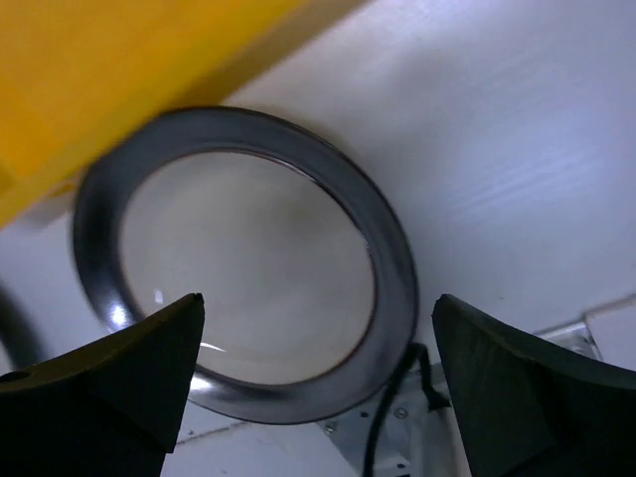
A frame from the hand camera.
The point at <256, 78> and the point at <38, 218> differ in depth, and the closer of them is the point at <256, 78>.
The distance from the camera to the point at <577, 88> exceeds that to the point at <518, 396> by 10.2 centimetres.
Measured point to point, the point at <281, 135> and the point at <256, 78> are 3.7 centimetres apart.
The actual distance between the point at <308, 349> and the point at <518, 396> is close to 21.5 centimetres.
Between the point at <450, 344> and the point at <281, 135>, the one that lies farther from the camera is the point at <281, 135>.
